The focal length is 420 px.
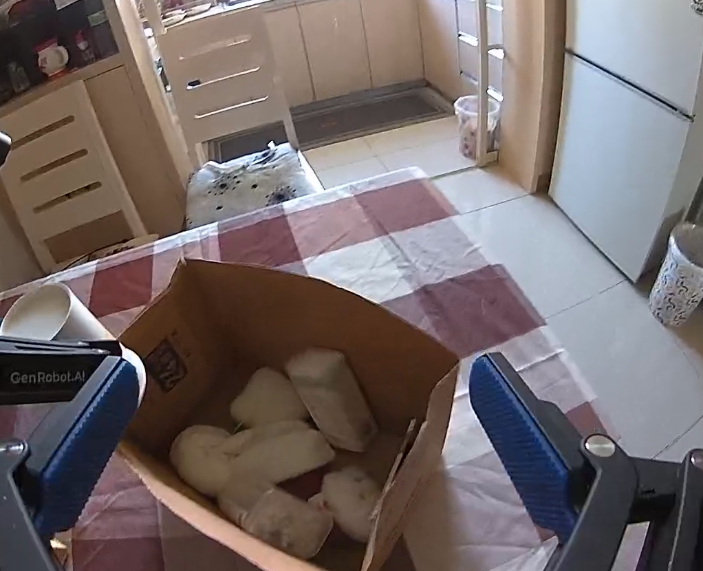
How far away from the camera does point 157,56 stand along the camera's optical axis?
1144 millimetres

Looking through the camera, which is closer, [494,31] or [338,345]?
[338,345]

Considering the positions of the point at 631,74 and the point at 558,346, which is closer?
the point at 558,346

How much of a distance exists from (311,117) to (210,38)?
1354 millimetres

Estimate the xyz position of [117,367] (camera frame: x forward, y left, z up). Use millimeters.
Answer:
(101, 63, -24)

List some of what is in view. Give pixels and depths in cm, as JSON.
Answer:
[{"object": "cup", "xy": [38, 311], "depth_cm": 20.5}, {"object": "open cardboard box", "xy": [286, 321], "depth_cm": 32.8}, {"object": "chair", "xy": [245, 185], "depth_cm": 121.4}]

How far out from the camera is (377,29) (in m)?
2.19

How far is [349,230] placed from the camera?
0.57 metres

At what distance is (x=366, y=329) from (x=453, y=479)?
0.560 ft

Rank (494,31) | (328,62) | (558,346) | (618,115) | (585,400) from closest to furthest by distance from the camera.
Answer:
(585,400) < (558,346) < (618,115) < (494,31) < (328,62)

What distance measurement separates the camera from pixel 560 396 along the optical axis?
14.69 inches

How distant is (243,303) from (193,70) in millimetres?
1131

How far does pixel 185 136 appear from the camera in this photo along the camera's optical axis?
1254mm

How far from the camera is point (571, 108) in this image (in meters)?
1.29

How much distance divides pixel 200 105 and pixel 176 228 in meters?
0.41

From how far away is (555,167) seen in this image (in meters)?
1.53

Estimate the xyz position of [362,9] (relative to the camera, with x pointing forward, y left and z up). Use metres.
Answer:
(2.083, -0.105, 1.590)

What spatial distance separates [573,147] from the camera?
1376 mm
